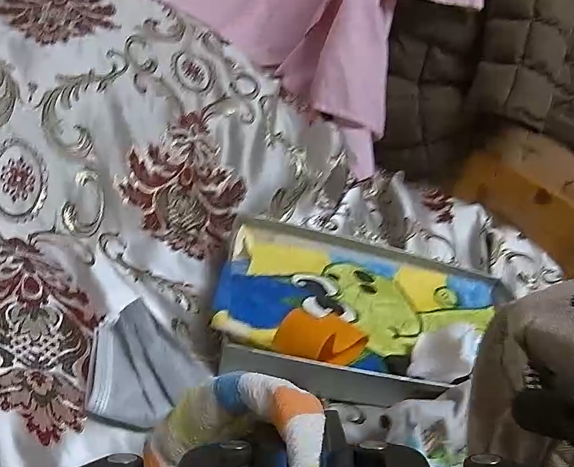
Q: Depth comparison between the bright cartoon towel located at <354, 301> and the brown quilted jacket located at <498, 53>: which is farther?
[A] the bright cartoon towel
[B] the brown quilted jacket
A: [B]
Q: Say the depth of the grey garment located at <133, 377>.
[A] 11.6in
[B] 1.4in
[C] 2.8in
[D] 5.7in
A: [A]
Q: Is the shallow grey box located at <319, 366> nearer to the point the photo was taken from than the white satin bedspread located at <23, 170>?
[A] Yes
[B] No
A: [A]
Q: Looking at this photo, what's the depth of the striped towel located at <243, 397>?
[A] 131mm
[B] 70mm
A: [A]
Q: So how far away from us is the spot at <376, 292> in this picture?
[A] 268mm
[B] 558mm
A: [B]
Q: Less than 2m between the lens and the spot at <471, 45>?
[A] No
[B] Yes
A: [B]
